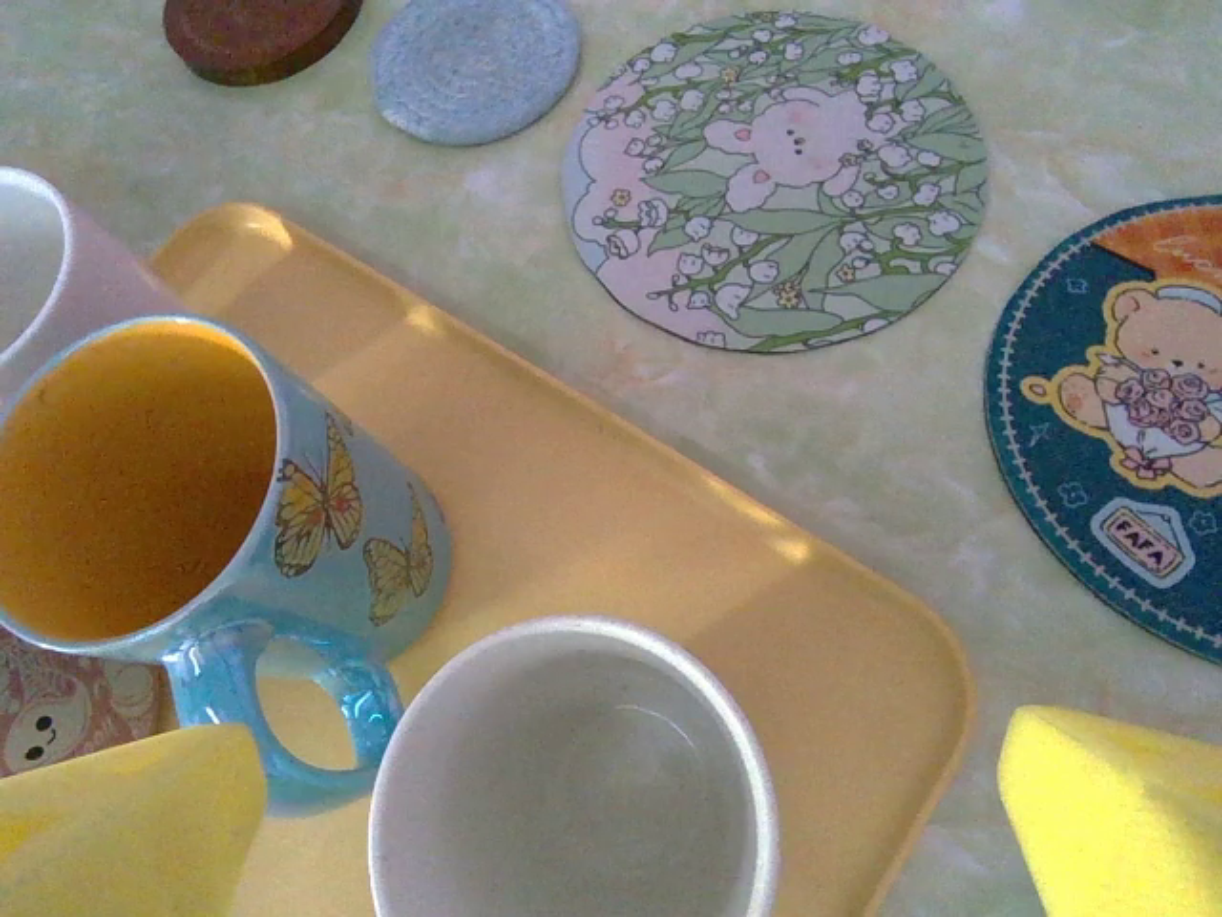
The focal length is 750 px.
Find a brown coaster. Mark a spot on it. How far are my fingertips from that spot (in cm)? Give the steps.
Where the fingertips would meet: pixel (630, 751), depth ≈ 9.3 cm
Brown coaster: pixel (235, 42), depth ≈ 38.3 cm
Ahead = object depth − fingertip depth = 38.3 − 9.3 = 29.0 cm
Right of the fingertips ≈ -20.0 cm
Down from the fingertips ≈ -25.3 cm
Distance = √(ahead² + right² + down²) = √(29.0² + (-20.0)² + (-25.3)²) = 43.4 cm
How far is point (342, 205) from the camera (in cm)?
34.8
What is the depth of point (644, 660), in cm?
17.4
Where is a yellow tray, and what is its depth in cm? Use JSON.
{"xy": [575, 514], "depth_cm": 27.6}
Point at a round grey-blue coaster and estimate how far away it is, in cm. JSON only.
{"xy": [468, 71], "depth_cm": 35.9}
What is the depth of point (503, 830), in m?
0.20
